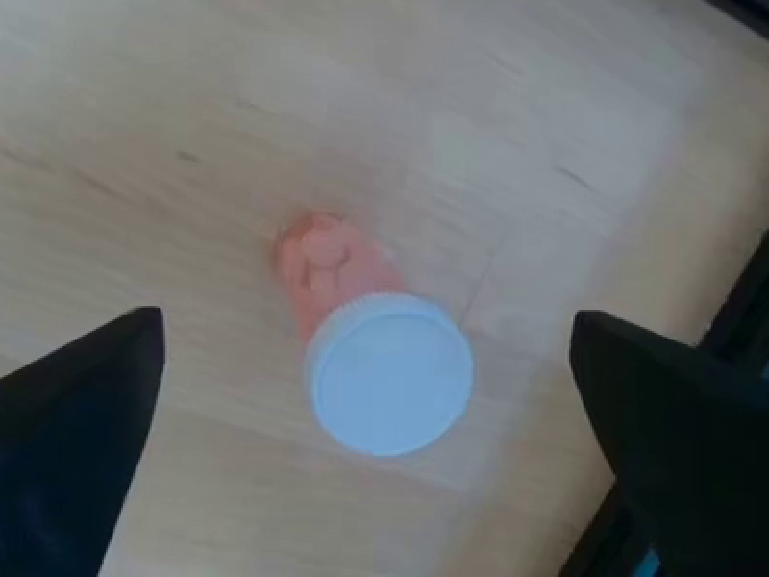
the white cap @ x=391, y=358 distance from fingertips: 1.4 cm
